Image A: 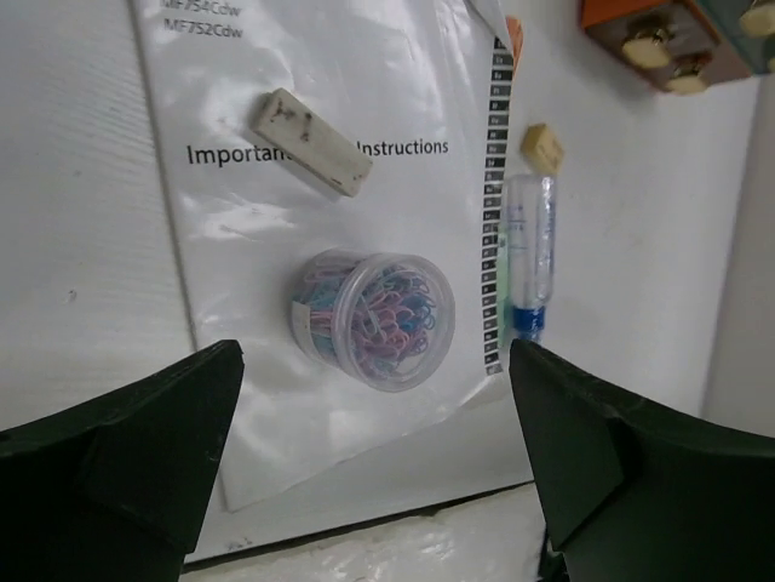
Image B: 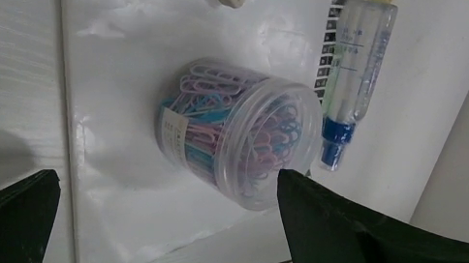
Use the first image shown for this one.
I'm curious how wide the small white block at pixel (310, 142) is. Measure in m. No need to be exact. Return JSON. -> {"estimate_m": 0.02}
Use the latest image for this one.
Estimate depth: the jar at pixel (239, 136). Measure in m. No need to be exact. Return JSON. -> {"estimate_m": 0.15}
